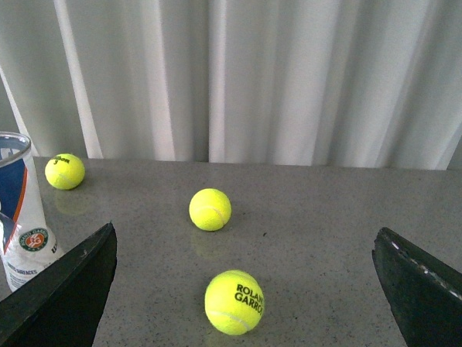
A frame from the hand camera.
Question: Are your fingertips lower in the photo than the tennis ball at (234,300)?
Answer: no

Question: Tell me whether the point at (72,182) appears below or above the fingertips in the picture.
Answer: above

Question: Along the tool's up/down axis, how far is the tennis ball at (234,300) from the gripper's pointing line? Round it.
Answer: 22 cm down

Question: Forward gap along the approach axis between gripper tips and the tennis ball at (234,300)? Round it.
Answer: 14 cm

